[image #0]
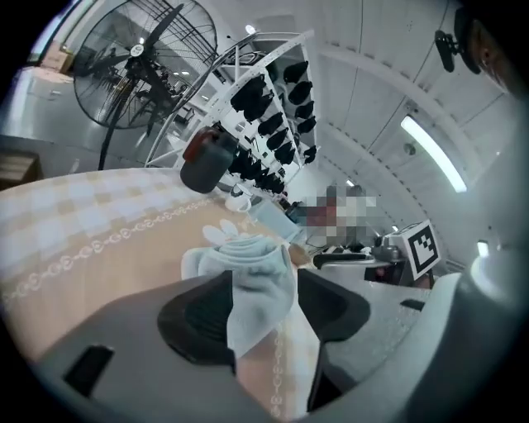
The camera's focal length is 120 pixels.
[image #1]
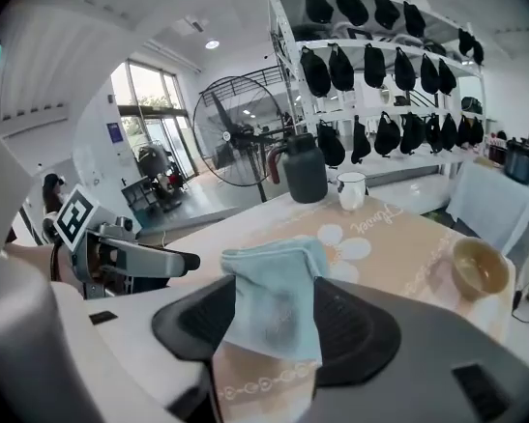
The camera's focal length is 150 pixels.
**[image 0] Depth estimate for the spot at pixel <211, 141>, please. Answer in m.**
roughly 0.33 m

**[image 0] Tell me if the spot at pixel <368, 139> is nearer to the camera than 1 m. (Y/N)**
N

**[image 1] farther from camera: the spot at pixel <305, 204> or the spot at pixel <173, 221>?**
the spot at pixel <173, 221>

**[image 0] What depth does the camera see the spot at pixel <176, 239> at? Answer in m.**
roughly 0.21 m

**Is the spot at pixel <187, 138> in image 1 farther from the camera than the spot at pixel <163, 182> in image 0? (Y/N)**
Y

